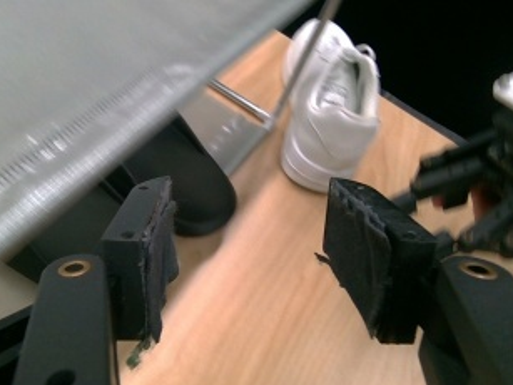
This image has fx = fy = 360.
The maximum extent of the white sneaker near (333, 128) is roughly 0.17 m.
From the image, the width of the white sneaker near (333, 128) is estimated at 0.08 m.
